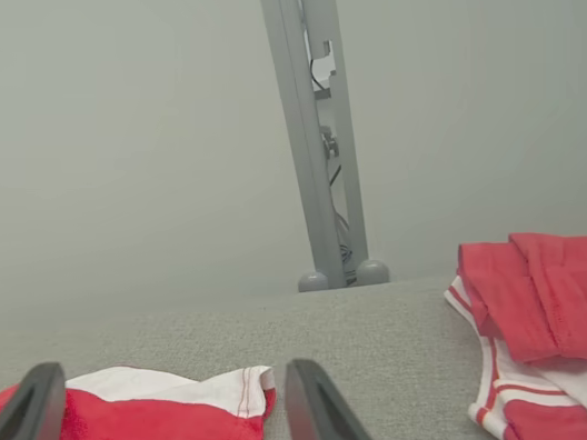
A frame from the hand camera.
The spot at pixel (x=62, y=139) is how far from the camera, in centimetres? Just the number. 68.4
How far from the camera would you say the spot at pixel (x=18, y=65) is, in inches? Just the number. 25.6
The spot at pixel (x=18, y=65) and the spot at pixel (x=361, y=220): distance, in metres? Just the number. 0.457
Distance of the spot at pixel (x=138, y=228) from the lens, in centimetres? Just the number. 72.4
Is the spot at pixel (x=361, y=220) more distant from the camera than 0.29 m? yes
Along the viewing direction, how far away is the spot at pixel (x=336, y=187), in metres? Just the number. 0.701
